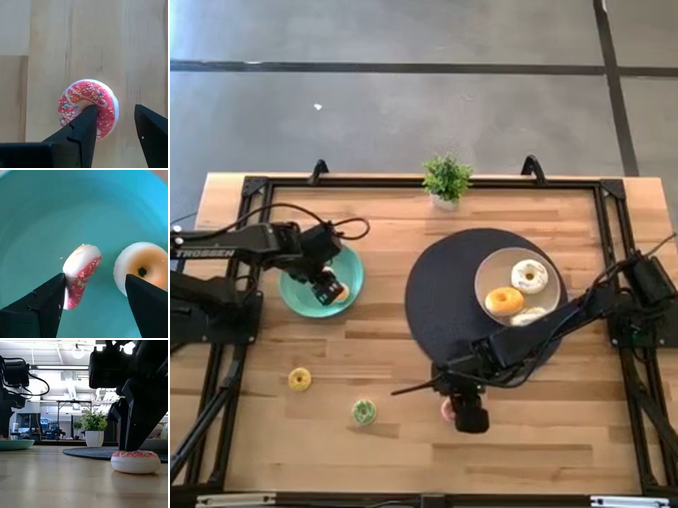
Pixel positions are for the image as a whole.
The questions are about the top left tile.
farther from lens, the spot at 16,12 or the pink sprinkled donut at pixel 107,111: spot at 16,12
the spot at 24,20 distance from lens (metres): 0.155
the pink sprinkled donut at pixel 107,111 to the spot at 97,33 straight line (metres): 0.066
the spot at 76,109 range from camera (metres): 0.114
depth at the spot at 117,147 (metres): 0.121
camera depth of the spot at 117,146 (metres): 0.121
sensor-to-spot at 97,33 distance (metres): 0.128
